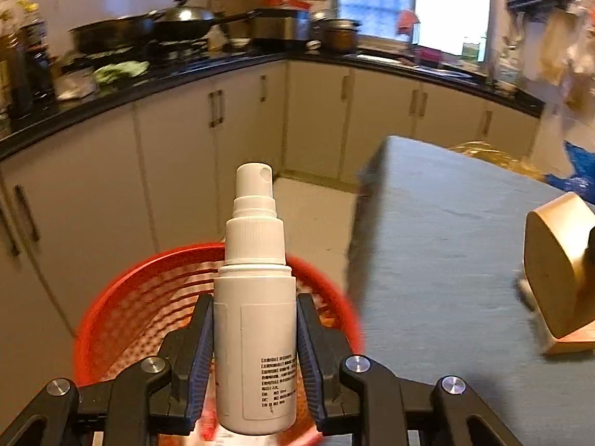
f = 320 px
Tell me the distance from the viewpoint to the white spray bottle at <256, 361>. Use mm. Its depth is about 93 millimeters.
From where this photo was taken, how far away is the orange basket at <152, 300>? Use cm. Close to 28.0 centimeters.
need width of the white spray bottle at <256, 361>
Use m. That'd be about 0.027 meters.
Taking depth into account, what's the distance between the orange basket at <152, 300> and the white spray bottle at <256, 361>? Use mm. ~212 millimeters
